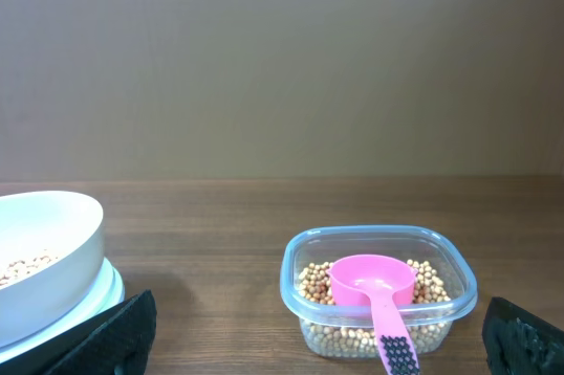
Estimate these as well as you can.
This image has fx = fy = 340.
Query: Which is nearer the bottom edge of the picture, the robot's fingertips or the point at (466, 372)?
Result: the point at (466, 372)
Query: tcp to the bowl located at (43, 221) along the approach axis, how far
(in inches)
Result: 8.9 in
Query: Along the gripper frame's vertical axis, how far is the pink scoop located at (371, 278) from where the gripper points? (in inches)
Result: 5.6 in down
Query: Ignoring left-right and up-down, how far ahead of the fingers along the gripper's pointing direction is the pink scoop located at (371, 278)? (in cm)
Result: 18.8 cm
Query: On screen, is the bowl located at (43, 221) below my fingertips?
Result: no
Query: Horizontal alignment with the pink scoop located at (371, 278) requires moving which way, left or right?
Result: right
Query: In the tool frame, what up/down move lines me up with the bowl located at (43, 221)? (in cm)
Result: 10.3 cm down
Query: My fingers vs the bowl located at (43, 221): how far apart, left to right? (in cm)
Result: 28.5 cm to the left
